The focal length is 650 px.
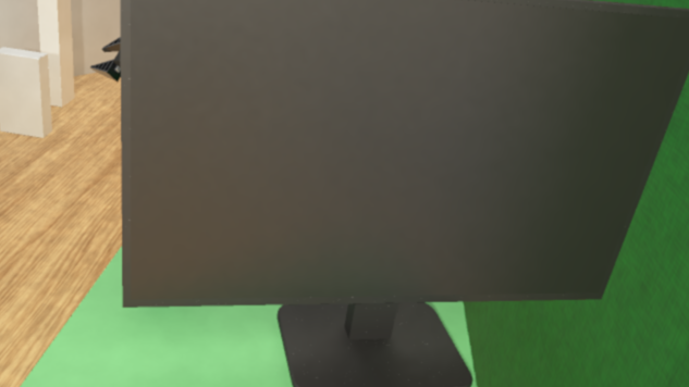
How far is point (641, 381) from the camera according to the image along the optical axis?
0.99 metres

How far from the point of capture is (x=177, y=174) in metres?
0.66

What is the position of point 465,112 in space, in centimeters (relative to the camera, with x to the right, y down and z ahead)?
(12.7, -8.6, 69.9)

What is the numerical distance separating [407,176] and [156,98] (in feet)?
0.92

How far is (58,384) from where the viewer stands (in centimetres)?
69.7

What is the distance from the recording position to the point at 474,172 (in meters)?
0.74

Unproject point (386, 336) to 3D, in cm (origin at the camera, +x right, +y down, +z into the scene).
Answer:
(5.3, 18.1, 83.8)

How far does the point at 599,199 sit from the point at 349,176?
310 millimetres

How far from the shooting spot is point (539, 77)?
0.70m

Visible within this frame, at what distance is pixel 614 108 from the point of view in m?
0.74

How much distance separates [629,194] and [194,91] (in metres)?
0.53

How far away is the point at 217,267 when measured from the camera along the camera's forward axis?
719 mm

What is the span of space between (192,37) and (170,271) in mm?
261

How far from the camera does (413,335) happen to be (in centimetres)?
85.4

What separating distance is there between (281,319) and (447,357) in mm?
213

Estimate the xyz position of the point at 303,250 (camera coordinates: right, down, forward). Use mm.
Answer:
(-47, 64, 734)

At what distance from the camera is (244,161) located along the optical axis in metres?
0.67
